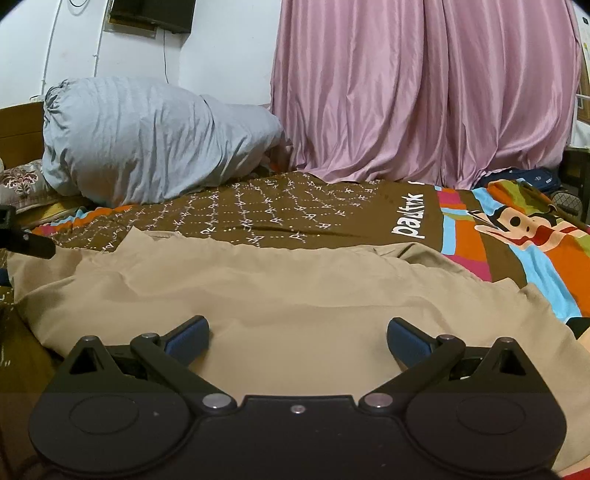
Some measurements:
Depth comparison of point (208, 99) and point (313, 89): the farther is point (313, 89).
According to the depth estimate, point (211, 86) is 59 inches from the camera.
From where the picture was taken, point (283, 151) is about 57 inches away.
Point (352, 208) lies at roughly 26 inches from the camera.
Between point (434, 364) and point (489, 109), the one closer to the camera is point (434, 364).
